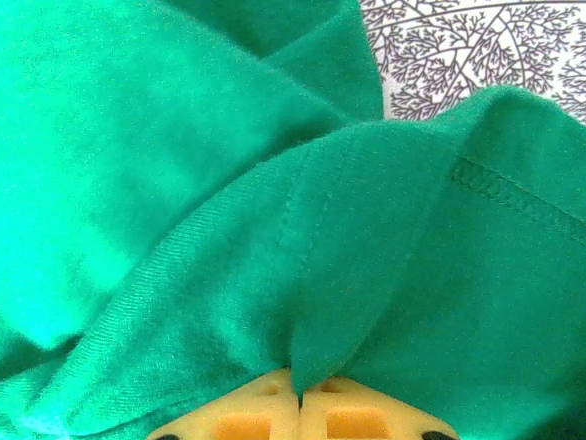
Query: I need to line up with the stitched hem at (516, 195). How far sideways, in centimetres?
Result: right: 5.5
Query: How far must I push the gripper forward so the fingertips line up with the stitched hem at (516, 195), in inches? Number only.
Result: 0.9
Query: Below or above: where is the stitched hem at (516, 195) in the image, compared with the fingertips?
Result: above
